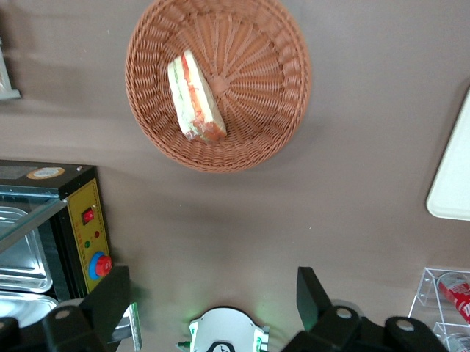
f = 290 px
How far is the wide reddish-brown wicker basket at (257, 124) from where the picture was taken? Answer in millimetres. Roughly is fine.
approximately 508mm
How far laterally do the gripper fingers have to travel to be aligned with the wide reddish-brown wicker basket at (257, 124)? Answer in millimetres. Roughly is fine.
right 51mm
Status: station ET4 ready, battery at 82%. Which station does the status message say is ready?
ET4
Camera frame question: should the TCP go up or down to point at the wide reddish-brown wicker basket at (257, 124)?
up
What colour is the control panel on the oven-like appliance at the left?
Yellow
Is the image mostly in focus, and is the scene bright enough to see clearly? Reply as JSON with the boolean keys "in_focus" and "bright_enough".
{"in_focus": true, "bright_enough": true}
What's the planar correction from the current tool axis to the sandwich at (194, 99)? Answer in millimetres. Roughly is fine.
left 47mm; up 126mm
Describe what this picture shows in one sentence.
A wrapped sandwich lies in a round wicker basket on a grey-brown surface, with a small oven-like appliance at the left, a clear container holding a red item at the lower right, and dark gripper parts along the bottom edge.
